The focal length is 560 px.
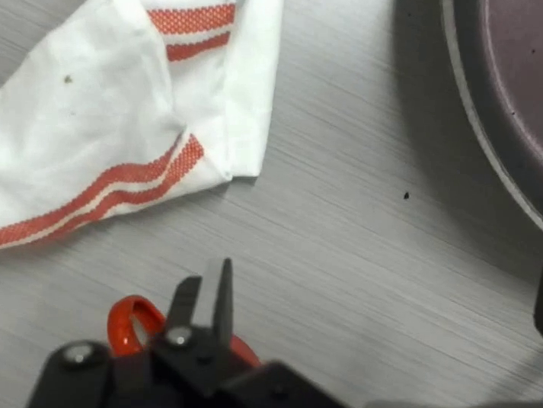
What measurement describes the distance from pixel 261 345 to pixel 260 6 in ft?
0.590

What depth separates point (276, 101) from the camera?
29.9 cm

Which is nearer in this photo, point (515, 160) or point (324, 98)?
point (515, 160)

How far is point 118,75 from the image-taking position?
0.747ft

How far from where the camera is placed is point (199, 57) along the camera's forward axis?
0.842ft

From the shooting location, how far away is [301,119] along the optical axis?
0.300m

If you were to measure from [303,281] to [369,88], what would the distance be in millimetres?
110

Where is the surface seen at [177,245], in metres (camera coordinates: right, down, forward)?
(-0.051, 0.023, 0.307)

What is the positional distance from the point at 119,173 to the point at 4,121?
56 millimetres

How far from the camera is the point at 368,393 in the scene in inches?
12.31

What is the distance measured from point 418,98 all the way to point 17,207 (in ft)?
0.678

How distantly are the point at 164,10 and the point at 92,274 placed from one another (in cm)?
15.0

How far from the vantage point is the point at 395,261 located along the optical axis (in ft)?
1.002

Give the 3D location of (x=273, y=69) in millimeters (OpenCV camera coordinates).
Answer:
(1, -68, 287)

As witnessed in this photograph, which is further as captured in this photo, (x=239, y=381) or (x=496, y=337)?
(x=496, y=337)

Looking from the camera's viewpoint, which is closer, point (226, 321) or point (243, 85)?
point (226, 321)

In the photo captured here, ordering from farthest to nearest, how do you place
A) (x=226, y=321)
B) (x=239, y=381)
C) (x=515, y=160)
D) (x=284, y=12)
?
(x=284, y=12)
(x=515, y=160)
(x=226, y=321)
(x=239, y=381)

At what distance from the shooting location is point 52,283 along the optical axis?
0.310 meters

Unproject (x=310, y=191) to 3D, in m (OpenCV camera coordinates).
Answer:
(0.021, -0.007, 0.303)

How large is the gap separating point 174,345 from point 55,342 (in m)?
0.231

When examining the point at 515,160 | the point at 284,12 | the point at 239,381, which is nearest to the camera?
the point at 239,381

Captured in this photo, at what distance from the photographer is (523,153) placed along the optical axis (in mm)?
289

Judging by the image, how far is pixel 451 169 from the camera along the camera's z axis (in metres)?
0.300
